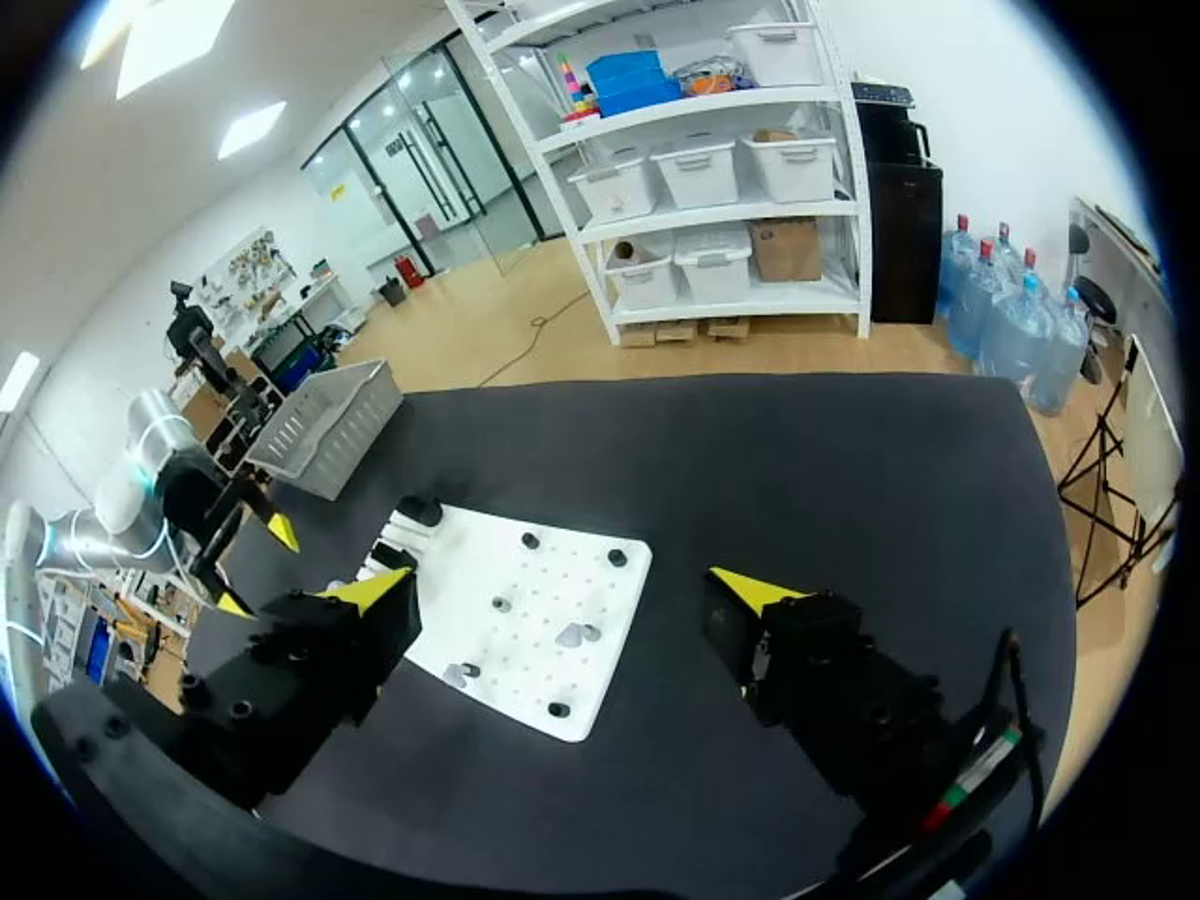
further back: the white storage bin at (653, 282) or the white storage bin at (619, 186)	white storage bin at (653, 282)
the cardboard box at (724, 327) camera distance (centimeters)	153.8
